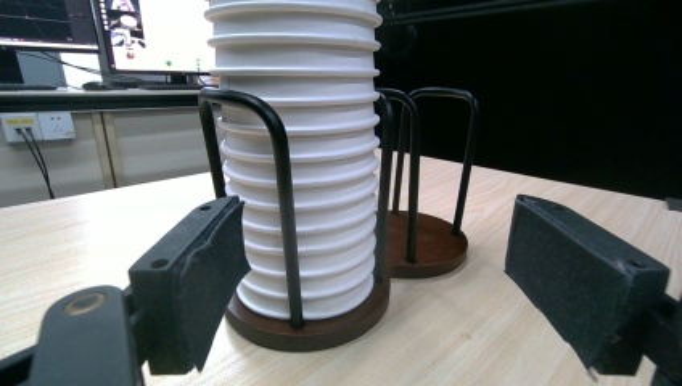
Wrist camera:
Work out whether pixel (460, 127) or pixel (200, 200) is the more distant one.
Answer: Between pixel (460, 127) and pixel (200, 200), the greater distance from the camera belongs to pixel (460, 127).
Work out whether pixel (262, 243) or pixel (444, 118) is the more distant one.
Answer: Between pixel (262, 243) and pixel (444, 118), the greater distance from the camera belongs to pixel (444, 118).
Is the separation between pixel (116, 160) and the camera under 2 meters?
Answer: yes
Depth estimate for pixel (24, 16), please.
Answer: The depth of pixel (24, 16) is 1.28 meters.
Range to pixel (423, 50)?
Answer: The photo places pixel (423, 50) at a depth of 1.30 meters.
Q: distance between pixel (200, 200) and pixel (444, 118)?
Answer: From pixel (200, 200) to pixel (444, 118) it is 1.04 meters.
